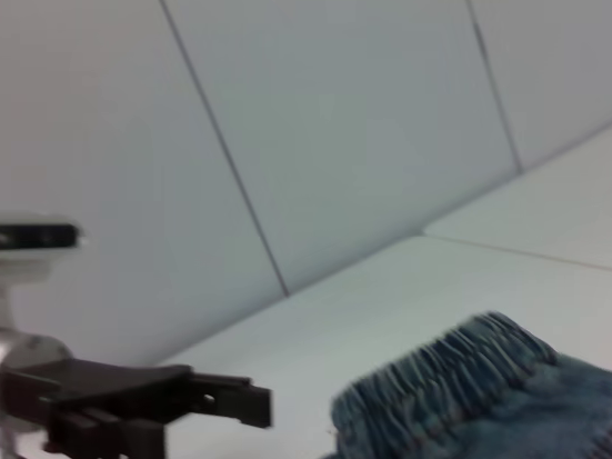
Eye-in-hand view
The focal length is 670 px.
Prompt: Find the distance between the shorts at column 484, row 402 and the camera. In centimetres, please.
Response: 37.5 cm

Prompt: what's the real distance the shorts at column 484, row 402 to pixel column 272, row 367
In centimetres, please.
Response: 33.5 cm

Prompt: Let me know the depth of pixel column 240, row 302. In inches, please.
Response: 33.5 in

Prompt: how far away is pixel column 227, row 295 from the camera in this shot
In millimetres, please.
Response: 842 mm

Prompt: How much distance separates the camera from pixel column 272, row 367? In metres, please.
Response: 0.679 m

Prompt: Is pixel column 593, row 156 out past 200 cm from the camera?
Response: No

